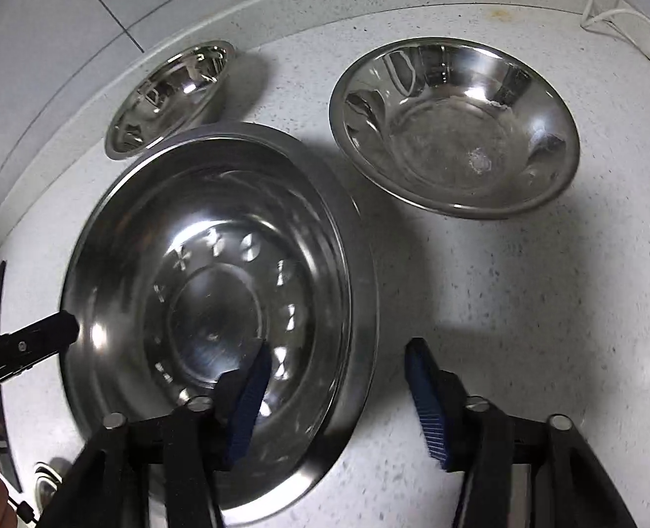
How far from the camera would you say the small steel bowl at (170, 94) is, in meters?
0.202 m
Please determine how far apart pixel (112, 193) and pixel (251, 507) are. (in meters)
0.166 m
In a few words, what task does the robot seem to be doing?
Possibly handling or stacking metal bowls
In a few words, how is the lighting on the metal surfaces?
Bright reflections with shiny highlights
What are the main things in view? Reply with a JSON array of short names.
["metal bowls", "black gripper", "speckled white countertop", "grey tiled surface", "white cable"]
